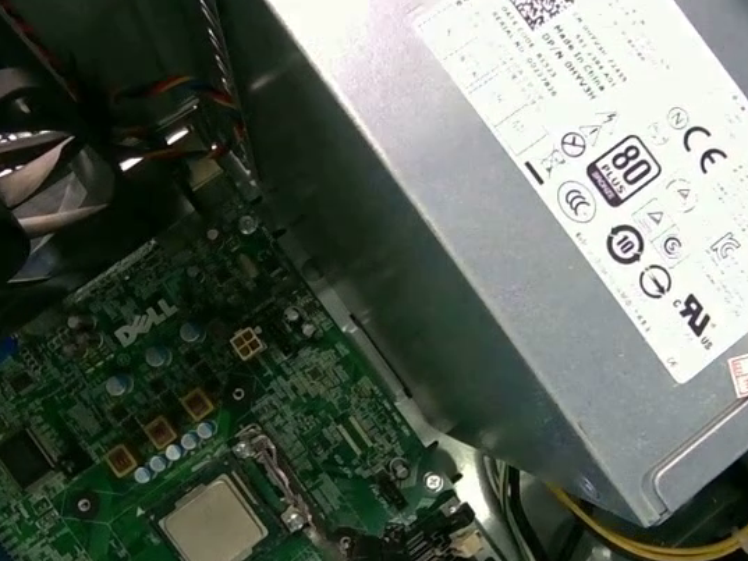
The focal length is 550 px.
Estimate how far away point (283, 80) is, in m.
0.112
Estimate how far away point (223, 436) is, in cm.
22.4
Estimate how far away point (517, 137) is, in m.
0.094
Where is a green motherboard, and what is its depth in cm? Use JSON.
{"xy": [173, 450], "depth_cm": 21.5}
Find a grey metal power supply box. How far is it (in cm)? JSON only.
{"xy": [532, 183], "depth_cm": 9.4}
